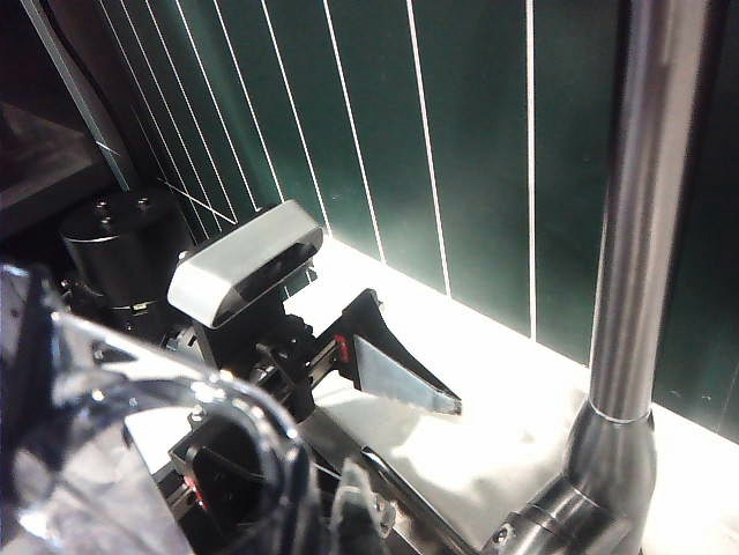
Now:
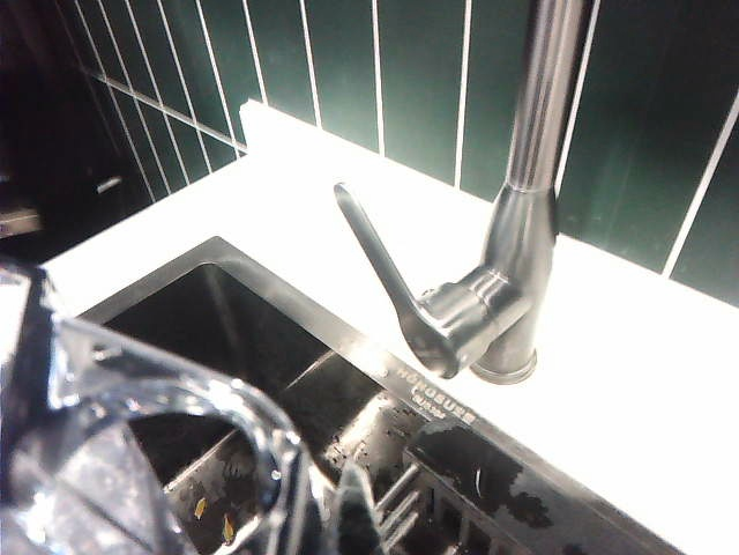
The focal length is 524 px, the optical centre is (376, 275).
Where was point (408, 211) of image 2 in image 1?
[480, 356]
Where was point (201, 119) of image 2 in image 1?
hidden
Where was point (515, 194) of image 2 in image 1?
[599, 420]
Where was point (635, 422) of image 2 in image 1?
out of view
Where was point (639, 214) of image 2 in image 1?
out of view
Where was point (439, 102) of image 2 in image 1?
[506, 257]
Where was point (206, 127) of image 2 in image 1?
hidden
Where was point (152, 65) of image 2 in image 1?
[227, 191]
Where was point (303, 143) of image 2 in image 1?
[367, 277]
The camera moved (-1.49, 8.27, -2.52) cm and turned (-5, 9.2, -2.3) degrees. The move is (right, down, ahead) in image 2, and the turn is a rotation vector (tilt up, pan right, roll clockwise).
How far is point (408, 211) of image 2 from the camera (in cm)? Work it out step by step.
Same point in image 1: (480, 356)
Lens distortion: small
With the camera's turn undone = (480, 356) rotated by (5, -9.2, 2.3) degrees = (392, 311)
Shift in y = 311 - 211 = 100 px
Pixels from centre = 311 - 275 = 36 px
Depth = (focal length * move down - pixels from centre * move ahead) / shift = (524 * 8.27 - 36 * (-2.52)) / 100 = (4333.48 - (-90.72)) / 100 = 4424.2 / 100 = 44.2 cm
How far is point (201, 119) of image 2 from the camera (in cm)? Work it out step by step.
Same point in image 1: hidden, so can't triangulate
Depth by eye: about 63.8 cm
